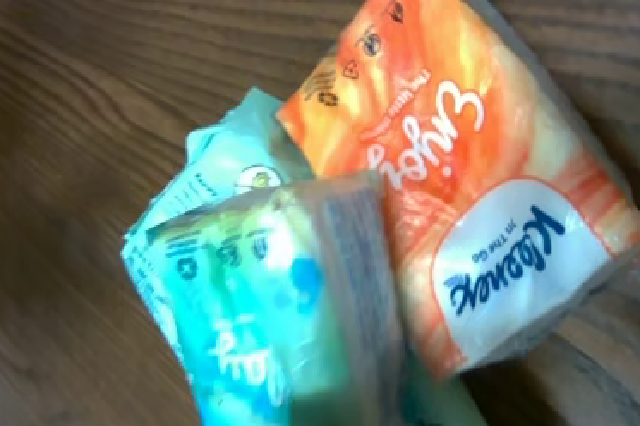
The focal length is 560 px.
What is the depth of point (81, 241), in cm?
24.7
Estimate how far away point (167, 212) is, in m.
0.147
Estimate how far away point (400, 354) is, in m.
0.116
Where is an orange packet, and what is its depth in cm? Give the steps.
Location: (431, 107)
Edge pixels: (356, 18), (556, 320)
Size in the image = √((556 - 356)² + (320 - 18)²) = 362 px
Actual size ≈ 7.6 cm
Depth = focal length · actual size / size in the image = 560 · 7.6 / 362 = 11.8 cm
